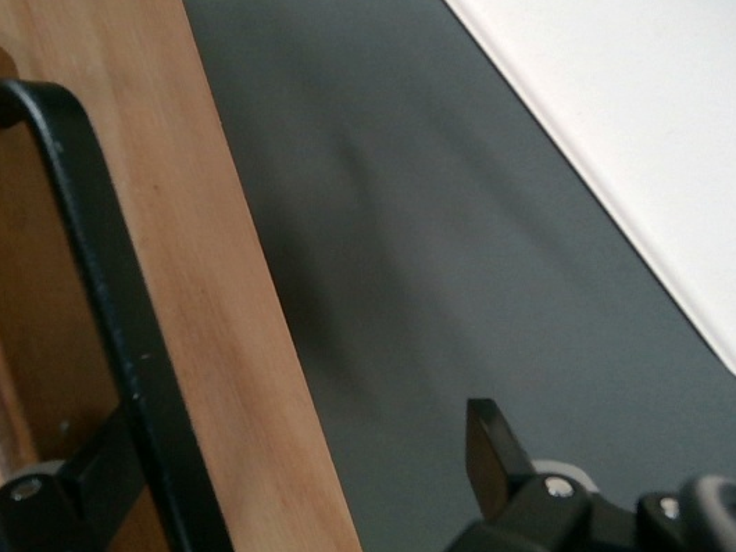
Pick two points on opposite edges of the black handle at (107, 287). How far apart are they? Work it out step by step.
Real span ≈ 10.8 cm
Endpoints: (3, 79), (223, 518)
Span in pixels = √((223 - 3)² + (518 - 79)²) = 491 px
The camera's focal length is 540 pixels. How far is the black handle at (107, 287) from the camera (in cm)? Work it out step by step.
Distance from the camera = focal length · real span / span in pixels = 540 · 10.8 / 491 = 11.9 cm
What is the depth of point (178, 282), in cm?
18.8
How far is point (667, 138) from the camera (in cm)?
29.6
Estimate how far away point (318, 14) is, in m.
0.38
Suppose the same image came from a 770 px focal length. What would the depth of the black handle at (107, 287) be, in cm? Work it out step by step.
Distance from the camera = focal length · real span / span in pixels = 770 · 10.8 / 491 = 16.9 cm
